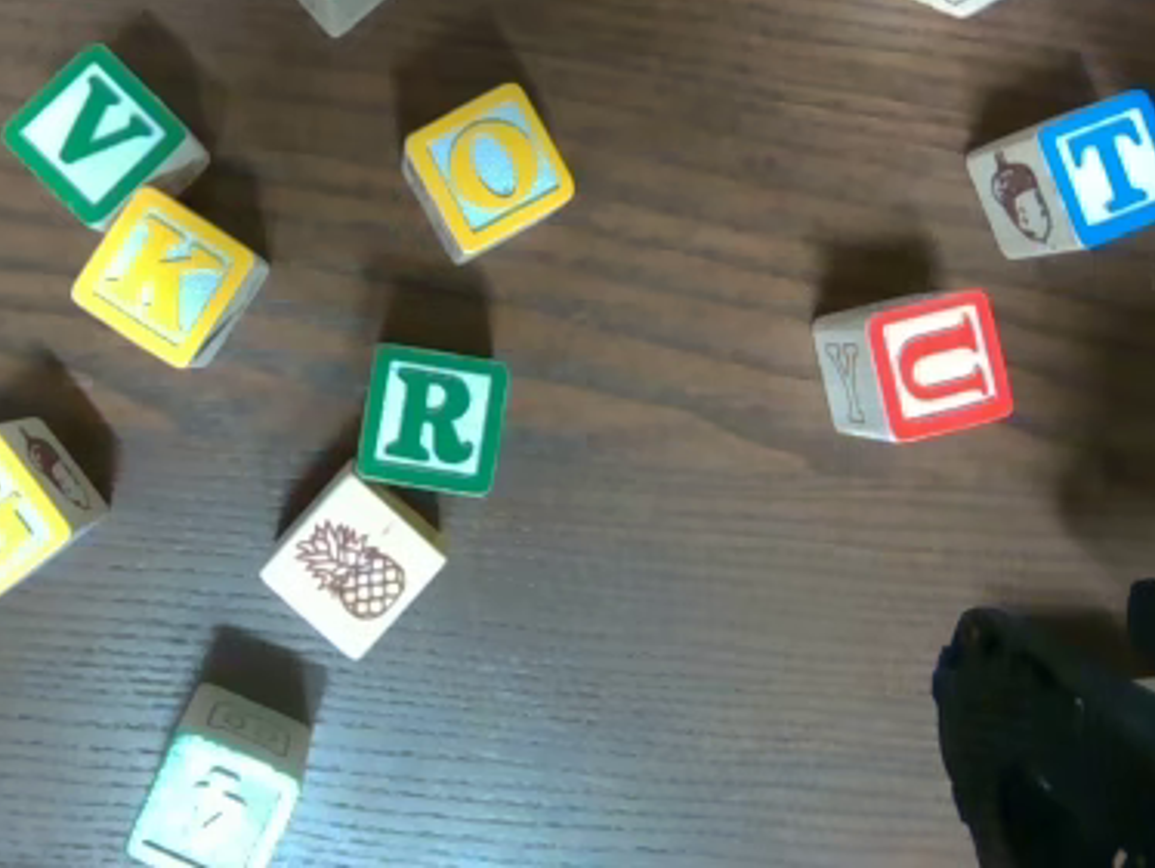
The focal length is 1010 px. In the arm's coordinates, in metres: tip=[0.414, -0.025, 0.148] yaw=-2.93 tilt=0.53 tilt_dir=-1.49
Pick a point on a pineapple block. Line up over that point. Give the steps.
Pineapple block: pixel (359, 557)
Spot straight below the gripper: (395, 506)
Offset right in the picture ≈ -0.008 m
Offset up in the picture ≈ -0.012 m
Picture right, in the arm's axes = (cos(yaw), sin(yaw)) = (cos(-2.93), sin(-2.93)) = (-0.978, -0.210)
Picture up, in the arm's axes = (-sin(yaw), cos(yaw)) = (0.210, -0.978)
Move = offset right × picture right + offset up × picture up = -0.008 × (-0.978, -0.210) + (-0.012) × (0.210, -0.978) = (0.005, 0.013) m
New position = tip + move = (0.414, -0.025) + (0.005, 0.013) = (0.419, -0.012) m
Length of the move = √(0.005² + 0.013²) = 0.014 m
Lined up before the move (within 0.02 m)? 0.014 < 0.02, so yes
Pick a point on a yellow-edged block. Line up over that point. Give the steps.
Yellow-edged block: pixel (174, 276)
Spot straight below the gripper: (395, 506)
Offset right in the picture ≈ -0.049 m
Offset up in the picture ≈ 0.049 m
Picture right, in the arm's axes = (cos(yaw), sin(yaw)) = (cos(-2.93), sin(-2.93)) = (-0.978, -0.210)
Picture up, in the arm's axes = (-sin(yaw), cos(yaw)) = (0.210, -0.978)
Move = offset right × picture right + offset up × picture up = -0.049 × (-0.978, -0.210) + 0.049 × (0.210, -0.978) = (0.058, -0.038) m
New position = tip + move = (0.414, -0.025) + (0.058, -0.038) = (0.472, -0.063) m
Length of the move = √(0.058² + (-0.038)²) = 0.069 m
Lined up before the move (within 0.02 m)? 0.069 ≥ 0.02, so no
